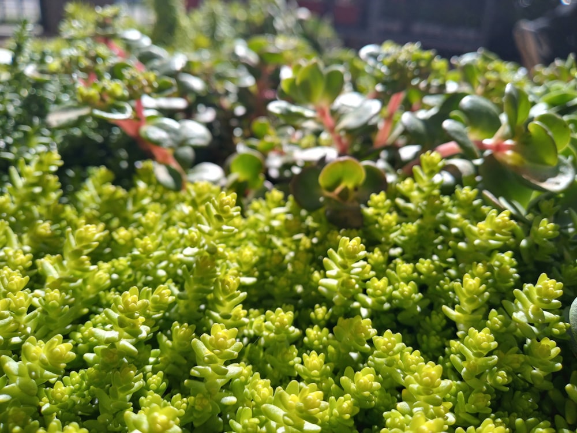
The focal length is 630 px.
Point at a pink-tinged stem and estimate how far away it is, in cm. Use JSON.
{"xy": [145, 144], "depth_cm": 26.4}
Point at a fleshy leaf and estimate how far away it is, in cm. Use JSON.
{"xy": [503, 181], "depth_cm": 21.9}
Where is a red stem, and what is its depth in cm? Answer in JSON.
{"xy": [388, 120], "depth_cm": 25.7}
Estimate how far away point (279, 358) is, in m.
0.185
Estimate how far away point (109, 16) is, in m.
0.297
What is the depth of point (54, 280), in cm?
19.1
